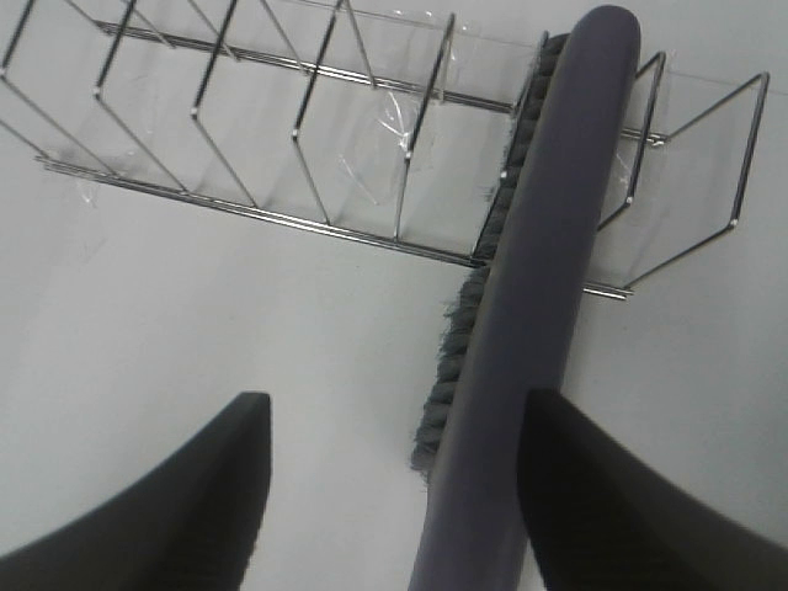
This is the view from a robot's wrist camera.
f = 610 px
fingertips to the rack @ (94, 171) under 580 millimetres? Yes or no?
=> yes
